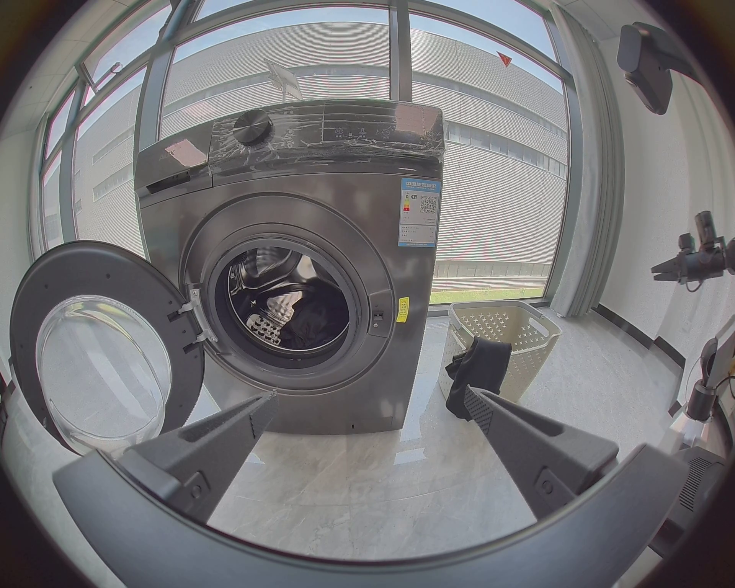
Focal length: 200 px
measured depth of the machine located at (306, 198):
28.2 cm
nearest pick (the point at (293, 146), the point at (405, 234)):
The point at (293, 146)
more distant: the point at (316, 362) or the point at (329, 263):
The point at (316, 362)
range delta the point at (481, 369) minus the point at (306, 158):
21.5 cm
the point at (359, 149) z distance from camera:
24.9 cm
the point at (316, 362)–the machine located at (306, 198) distance:
35.1 cm
3D distance between the point at (481, 369) and the point at (359, 149):
56.2 cm
